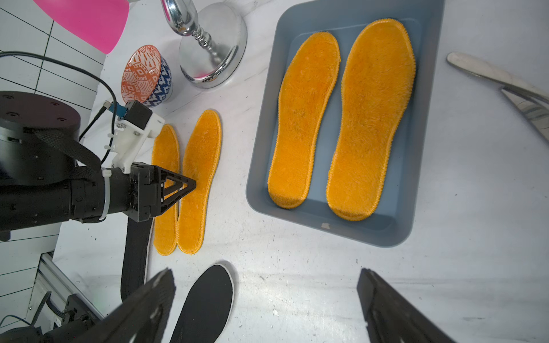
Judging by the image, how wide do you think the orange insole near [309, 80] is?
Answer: 6.4 cm
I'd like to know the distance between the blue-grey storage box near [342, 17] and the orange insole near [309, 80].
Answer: 8.5 cm
